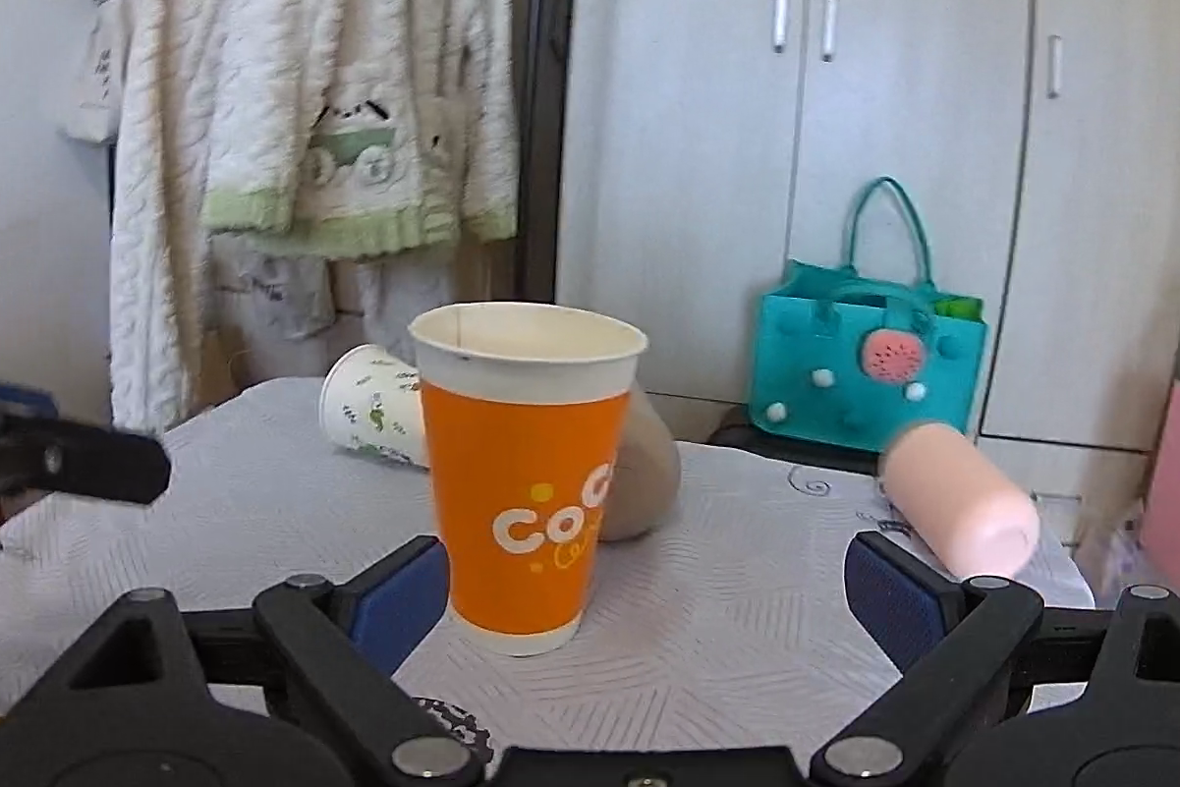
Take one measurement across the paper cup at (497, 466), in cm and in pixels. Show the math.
Real size ≈ 14.0 cm
Opposite edges: (460, 623), (536, 305)
Size in the image = √((536 − 460)² + (623 − 305)²) = 327 px
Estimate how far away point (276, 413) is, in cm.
50.5
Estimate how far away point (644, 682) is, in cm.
28.4
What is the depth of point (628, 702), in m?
0.274
